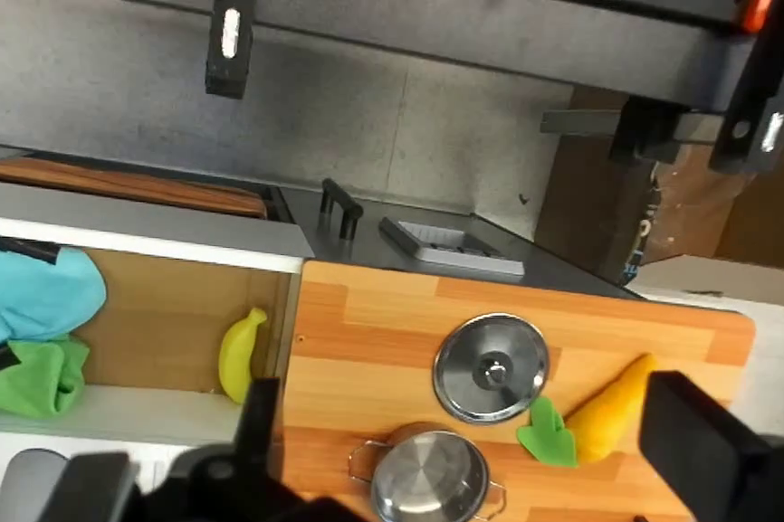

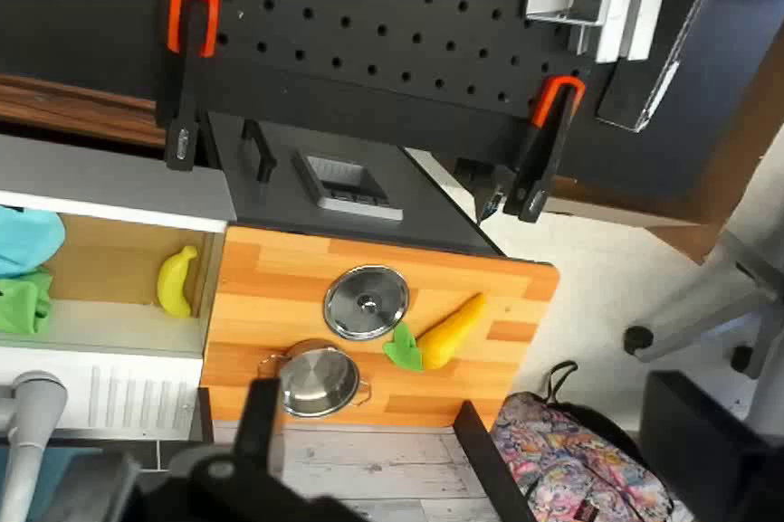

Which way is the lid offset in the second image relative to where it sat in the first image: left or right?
left
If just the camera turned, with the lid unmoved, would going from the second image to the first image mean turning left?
yes
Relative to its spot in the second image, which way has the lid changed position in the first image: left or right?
right
